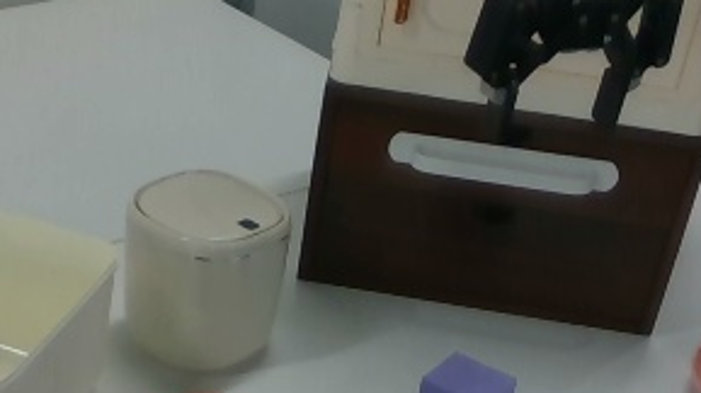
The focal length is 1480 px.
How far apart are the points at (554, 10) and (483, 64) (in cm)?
5.5
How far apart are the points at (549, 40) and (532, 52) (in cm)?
1.3
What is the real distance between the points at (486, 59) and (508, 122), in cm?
4.8
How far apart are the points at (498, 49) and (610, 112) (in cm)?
12.7
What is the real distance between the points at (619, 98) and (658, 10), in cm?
6.4
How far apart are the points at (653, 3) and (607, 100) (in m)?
0.07
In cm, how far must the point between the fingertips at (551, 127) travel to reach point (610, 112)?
4.4
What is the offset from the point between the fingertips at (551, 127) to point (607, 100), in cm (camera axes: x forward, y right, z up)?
0.7, 4.1, 2.0
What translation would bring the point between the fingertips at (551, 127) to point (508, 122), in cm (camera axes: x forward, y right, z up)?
-3.3, -3.7, -0.2
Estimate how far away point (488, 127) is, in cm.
100.0
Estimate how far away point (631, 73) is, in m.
1.01
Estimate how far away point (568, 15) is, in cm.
95.9
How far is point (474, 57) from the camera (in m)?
0.97
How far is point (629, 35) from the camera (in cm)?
98.2
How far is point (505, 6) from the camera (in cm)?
94.0
